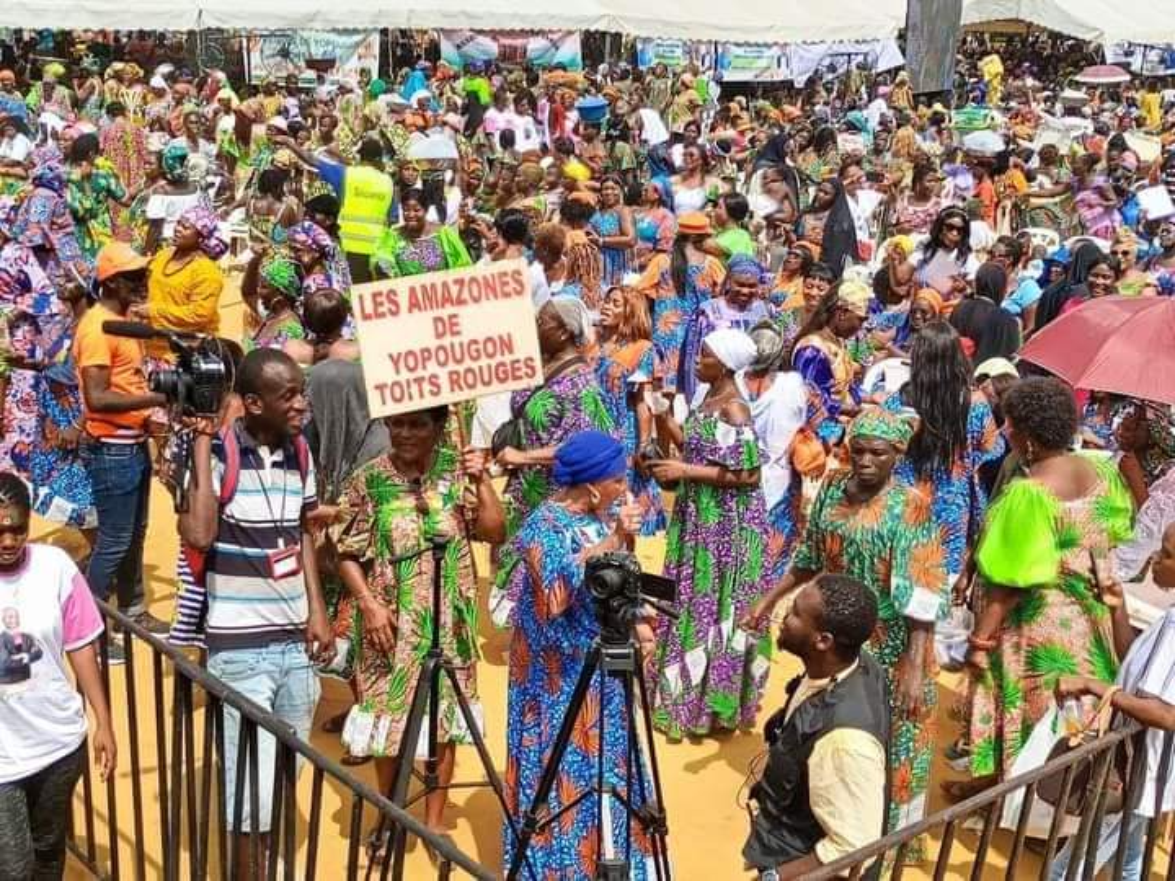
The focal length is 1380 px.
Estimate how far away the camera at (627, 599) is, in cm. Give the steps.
Edges: (587, 586), (677, 586)
Real size ≈ 23.4 cm
Size in the image = 677 - 587 = 90 px
Distance from the camera = focal length × real size / size in the image = 1380 × 23.4 / 90 = 358.8 cm
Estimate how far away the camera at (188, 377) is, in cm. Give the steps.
Edges: (148, 376), (235, 376)
Real size ≈ 25.3 cm
Size in the image = 235 - 148 = 87 px
Distance from the camera = focal length × real size / size in the image = 1380 × 25.3 / 87 = 401.3 cm
